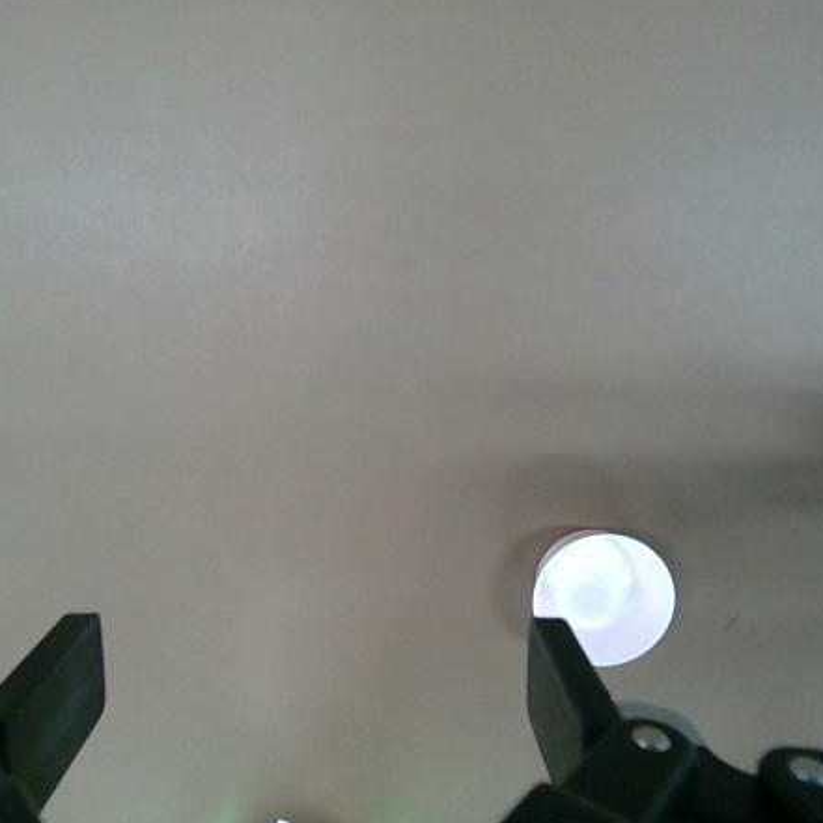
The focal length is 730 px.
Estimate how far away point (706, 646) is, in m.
0.657
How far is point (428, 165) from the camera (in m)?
0.603
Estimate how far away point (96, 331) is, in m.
0.638
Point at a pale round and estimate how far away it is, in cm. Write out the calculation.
Position in the image: (607, 596)
Endpoints: (549, 548), (661, 636)
Size in pixels = sqrt((661 - 549)^2 + (636 - 548)^2) = 142 px
Real size: about 12.5 cm
Depth = focal length * real size / size in pixels = 730 * 12.5 / 142 = 64.3 cm
